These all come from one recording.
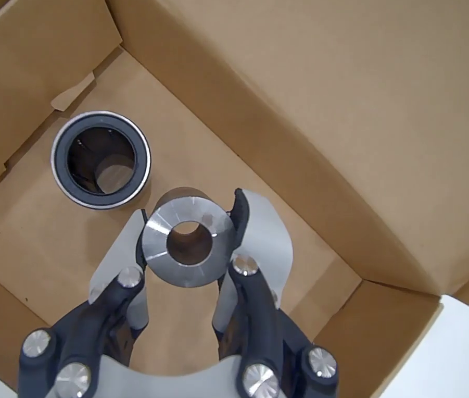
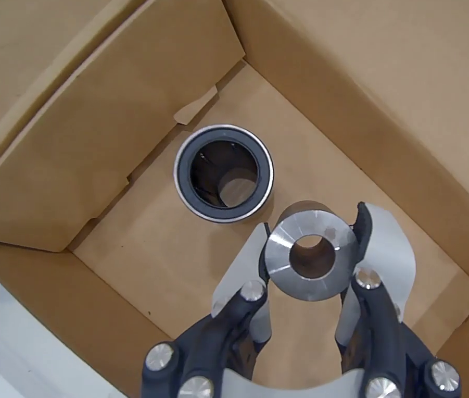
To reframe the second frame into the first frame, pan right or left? right
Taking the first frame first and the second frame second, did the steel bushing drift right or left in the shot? right
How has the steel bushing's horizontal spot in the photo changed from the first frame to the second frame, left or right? right
